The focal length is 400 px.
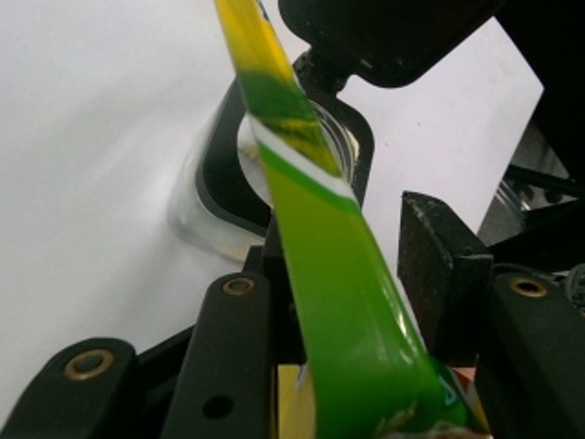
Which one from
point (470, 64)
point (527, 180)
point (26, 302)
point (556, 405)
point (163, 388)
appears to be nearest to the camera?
point (556, 405)

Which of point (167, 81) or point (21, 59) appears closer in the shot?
point (21, 59)

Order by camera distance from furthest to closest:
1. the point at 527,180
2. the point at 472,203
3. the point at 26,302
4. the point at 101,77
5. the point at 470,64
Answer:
1. the point at 527,180
2. the point at 470,64
3. the point at 472,203
4. the point at 101,77
5. the point at 26,302

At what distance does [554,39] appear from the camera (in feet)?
3.335

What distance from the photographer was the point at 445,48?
0.165 meters

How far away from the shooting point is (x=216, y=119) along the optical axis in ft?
0.557

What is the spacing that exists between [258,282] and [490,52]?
0.419 metres

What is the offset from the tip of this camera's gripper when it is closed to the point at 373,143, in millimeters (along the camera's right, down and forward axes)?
(23, -39, 81)

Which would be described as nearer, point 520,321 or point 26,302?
point 520,321

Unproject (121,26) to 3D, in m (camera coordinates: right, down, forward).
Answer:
(-0.098, -0.111, 0.233)

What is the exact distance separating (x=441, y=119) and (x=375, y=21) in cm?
20.4

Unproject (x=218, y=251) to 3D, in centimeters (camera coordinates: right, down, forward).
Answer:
(-4.2, 1.8, 23.0)

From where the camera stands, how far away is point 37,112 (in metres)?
0.206

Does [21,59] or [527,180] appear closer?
[21,59]

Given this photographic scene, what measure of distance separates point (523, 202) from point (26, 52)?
1602 mm

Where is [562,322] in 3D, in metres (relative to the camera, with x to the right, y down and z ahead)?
(0.044, 0.017, 0.062)

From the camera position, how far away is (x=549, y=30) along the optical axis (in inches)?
39.85

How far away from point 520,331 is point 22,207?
0.701 ft

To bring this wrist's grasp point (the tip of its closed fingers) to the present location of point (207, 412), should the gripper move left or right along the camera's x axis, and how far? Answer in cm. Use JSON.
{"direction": "left", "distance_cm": 2.8}

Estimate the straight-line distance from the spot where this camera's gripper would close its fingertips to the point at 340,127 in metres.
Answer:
0.089

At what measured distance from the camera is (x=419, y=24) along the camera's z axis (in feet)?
0.520

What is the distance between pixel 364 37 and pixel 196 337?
0.152 m

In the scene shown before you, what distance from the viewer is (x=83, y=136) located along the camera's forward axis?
21.3 cm

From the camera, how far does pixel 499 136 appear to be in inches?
14.77

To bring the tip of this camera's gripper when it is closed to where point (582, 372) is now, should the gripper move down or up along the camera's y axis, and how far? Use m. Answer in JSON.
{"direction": "down", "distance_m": 0.019}

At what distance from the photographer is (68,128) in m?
0.211

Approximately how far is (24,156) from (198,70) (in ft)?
0.350
